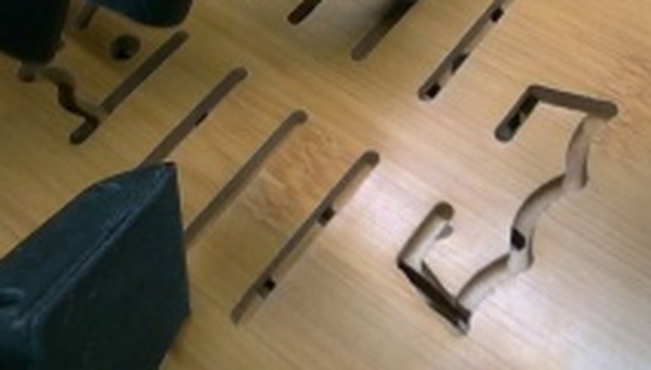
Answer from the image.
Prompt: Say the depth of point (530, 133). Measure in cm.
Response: I'd say 10.7 cm.

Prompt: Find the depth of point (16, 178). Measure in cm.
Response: I'd say 11.8 cm.

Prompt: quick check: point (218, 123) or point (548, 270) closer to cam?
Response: That's point (548, 270).

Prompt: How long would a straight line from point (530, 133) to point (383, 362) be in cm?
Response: Estimated: 4.4 cm.

